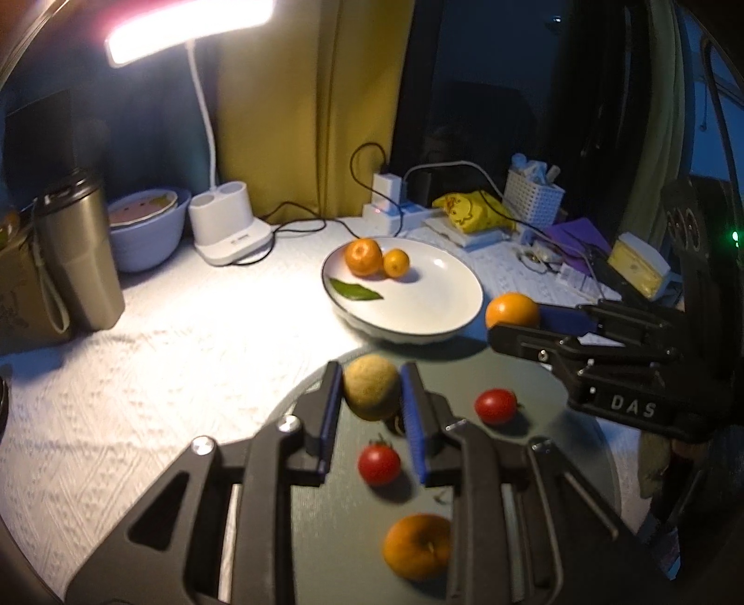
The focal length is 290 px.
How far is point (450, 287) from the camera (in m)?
0.332
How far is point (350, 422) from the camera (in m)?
0.196
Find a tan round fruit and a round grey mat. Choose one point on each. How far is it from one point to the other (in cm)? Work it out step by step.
Tan round fruit: pixel (372, 390), depth ≈ 10.8 cm
Round grey mat: pixel (569, 434), depth ≈ 18.9 cm
Gap in the image plane ≈ 19.9 cm
Depth gap = 18.9 - 10.8 = 8.1 cm
Total distance = √(gap in the image plane² + depth gap²) = √(19.9² + 8.1²) = 21.5 cm
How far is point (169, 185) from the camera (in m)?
0.322
